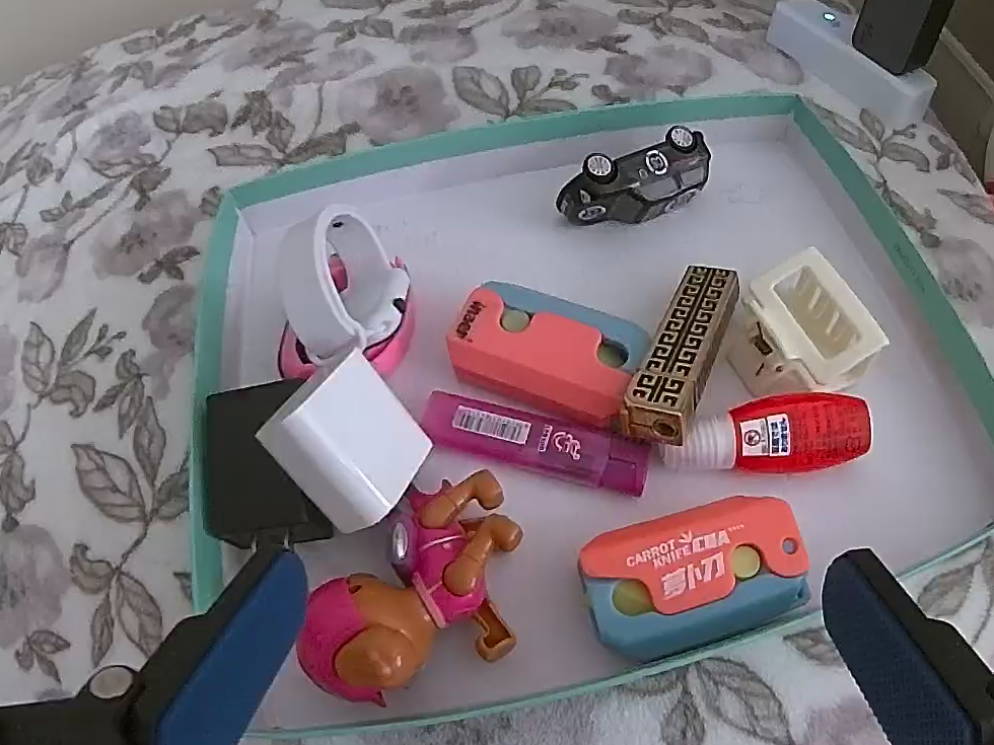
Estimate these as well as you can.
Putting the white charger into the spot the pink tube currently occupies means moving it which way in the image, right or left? right
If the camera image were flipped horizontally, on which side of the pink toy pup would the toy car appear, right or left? left
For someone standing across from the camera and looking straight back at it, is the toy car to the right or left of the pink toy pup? left
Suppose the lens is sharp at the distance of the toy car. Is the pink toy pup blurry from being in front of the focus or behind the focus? in front of the focus
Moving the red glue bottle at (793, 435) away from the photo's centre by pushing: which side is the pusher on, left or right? left
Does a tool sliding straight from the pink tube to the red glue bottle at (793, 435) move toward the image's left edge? no
